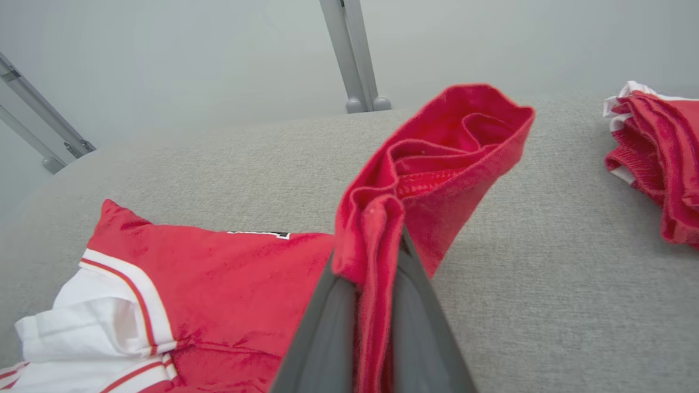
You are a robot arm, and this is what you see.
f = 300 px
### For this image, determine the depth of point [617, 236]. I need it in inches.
7.4

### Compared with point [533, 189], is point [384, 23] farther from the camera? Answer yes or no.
Yes.

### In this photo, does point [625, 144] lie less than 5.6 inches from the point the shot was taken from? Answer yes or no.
No.

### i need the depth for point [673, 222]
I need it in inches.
6.2

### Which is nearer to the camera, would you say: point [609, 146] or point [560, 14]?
point [609, 146]

